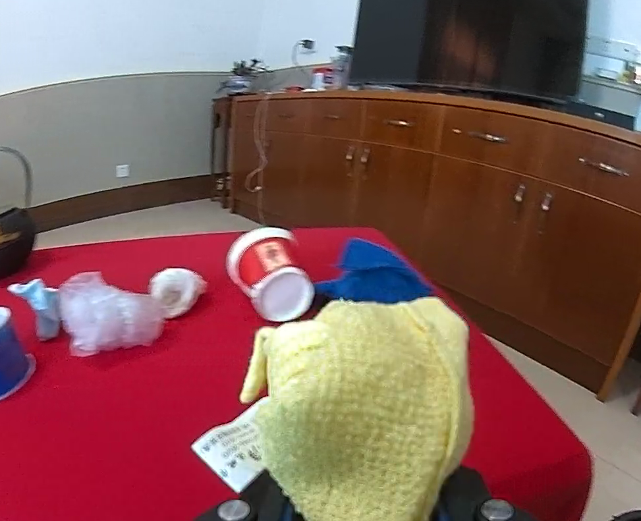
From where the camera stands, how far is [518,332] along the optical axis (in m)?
1.15

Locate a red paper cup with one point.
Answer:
(270, 273)

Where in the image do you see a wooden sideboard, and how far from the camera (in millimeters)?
(474, 180), 1203 millimeters

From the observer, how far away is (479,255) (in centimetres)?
123.1

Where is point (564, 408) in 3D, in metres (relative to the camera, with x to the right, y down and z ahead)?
(0.665, 0.383, 0.897)

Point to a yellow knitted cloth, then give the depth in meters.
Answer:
(369, 424), 0.075 meters

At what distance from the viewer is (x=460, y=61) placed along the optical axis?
143.9cm

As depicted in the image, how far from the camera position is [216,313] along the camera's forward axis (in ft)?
1.24

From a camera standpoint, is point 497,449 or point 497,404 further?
point 497,404

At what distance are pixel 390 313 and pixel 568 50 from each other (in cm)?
150.7

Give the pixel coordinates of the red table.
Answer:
[46, 477]

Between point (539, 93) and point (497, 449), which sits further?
point (539, 93)

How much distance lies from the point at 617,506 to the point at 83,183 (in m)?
3.05

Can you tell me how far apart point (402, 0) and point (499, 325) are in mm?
1529

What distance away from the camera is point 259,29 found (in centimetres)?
270.8

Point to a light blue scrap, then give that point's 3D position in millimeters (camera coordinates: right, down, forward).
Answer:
(39, 305), at (-263, 28, 308)

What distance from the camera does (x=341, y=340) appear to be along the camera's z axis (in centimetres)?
8.3

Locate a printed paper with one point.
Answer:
(237, 450)

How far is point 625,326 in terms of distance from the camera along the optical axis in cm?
86.1

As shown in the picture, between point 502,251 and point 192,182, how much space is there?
2317 mm

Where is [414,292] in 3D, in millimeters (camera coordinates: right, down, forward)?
(85, 28, 355)

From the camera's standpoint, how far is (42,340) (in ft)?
1.04

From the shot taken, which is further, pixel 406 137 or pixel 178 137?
pixel 178 137
